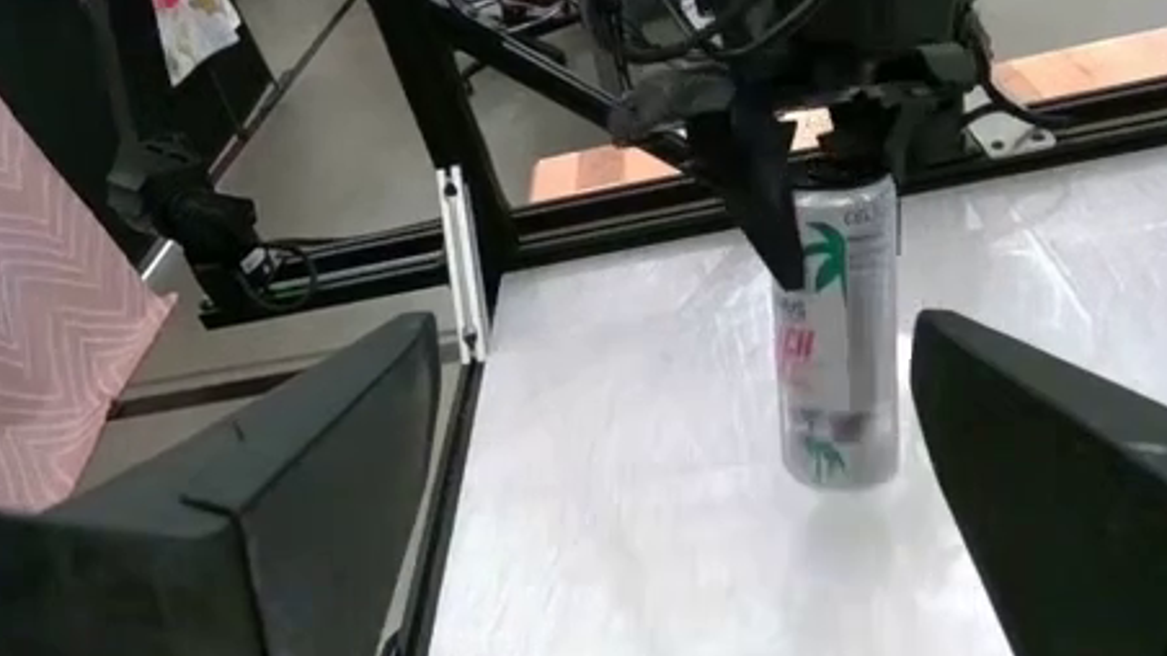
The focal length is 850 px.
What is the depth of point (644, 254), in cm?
69.3
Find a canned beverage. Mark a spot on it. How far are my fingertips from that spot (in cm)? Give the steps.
Where the fingertips would meet: at (677, 369), depth ~ 10.9 cm
Canned beverage: at (835, 318), depth ~ 38.3 cm
Ahead = object depth - fingertip depth = 38.3 - 10.9 = 27.4 cm
Right of the fingertips ~ 9.8 cm
Down from the fingertips ~ 2.4 cm
Straight-line distance = sqrt(ahead**2 + right**2 + down**2) = sqrt(27.4**2 + 9.8**2 + 2.4**2) = 29.2 cm
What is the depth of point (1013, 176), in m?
0.65
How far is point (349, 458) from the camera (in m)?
0.07
